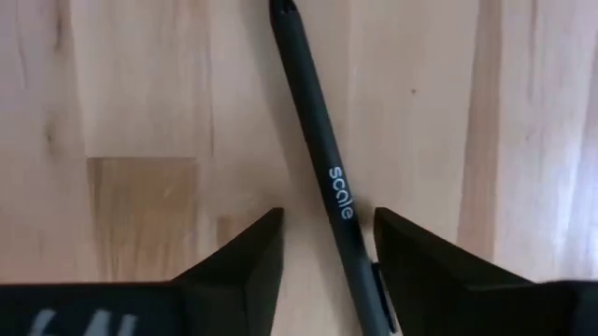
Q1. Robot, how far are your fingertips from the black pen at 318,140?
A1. Approximately 3.1 centimetres.

